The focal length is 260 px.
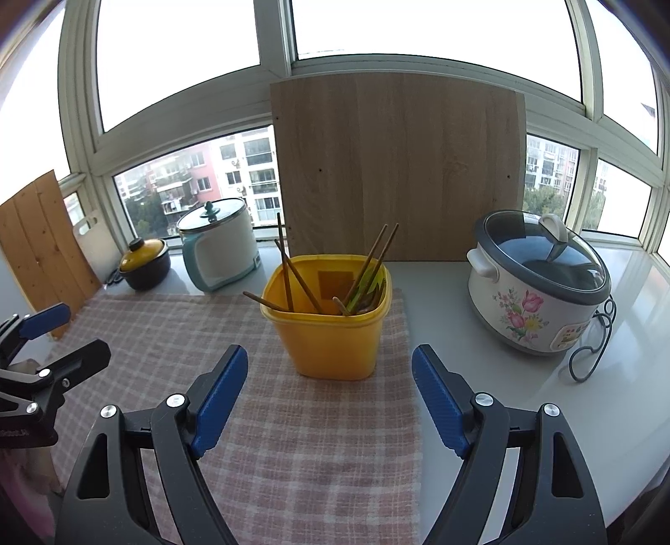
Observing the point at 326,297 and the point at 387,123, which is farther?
the point at 387,123

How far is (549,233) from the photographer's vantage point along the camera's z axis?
294mm

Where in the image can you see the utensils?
[372,251]

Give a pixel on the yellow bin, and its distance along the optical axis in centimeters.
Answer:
[331, 331], 26.4 centimeters

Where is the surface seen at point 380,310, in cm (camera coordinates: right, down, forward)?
(5.0, 3.2, 25.5)

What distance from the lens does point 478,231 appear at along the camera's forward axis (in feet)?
1.183

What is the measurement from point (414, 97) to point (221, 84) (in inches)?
16.56

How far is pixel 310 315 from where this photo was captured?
0.255m

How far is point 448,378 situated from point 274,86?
0.561 m

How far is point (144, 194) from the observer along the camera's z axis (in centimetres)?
66.6

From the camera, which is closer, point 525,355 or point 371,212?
point 525,355

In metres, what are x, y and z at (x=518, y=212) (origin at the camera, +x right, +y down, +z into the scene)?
(0.378, -0.134, 0.403)

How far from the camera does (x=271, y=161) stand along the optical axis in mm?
601

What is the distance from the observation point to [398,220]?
0.522 metres

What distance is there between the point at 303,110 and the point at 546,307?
1.756 feet

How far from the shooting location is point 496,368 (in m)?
0.319

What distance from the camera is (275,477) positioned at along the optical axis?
23.4 cm

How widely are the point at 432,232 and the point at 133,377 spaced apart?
0.677 m

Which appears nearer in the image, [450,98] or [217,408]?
[217,408]
